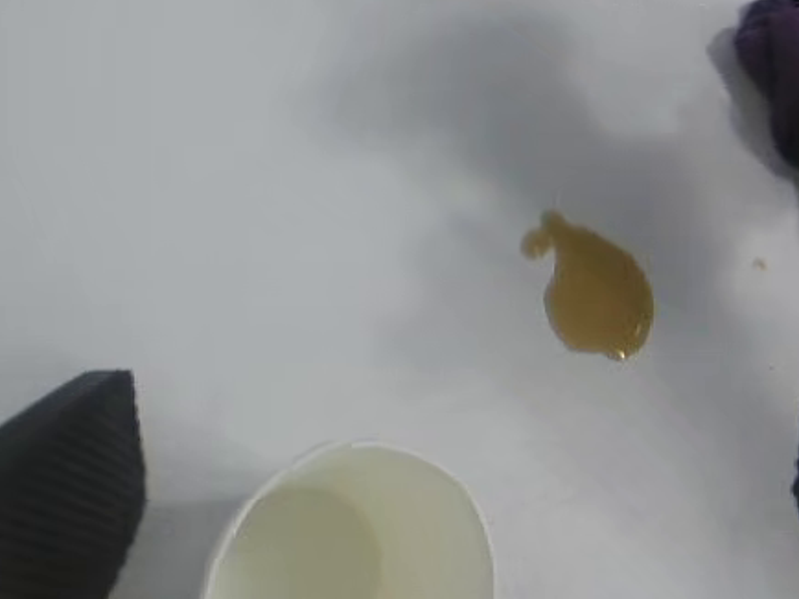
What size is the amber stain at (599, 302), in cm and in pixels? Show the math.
Physical span ≈ 5.9 cm
Edges: (554, 212), (626, 356)
Span in pixels = sqrt((626 - 554)^2 + (356 - 212)^2) = 161 px
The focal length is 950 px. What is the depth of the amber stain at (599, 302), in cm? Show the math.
Distance = focal length * physical span / span in pixels = 950 * 5.9 / 161 = 34.8 cm
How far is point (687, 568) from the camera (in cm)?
33.2
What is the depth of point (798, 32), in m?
0.378
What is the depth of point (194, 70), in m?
0.315
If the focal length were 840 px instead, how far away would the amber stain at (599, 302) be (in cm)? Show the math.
Distance = focal length * physical span / span in pixels = 840 * 5.9 / 161 = 30.8 cm
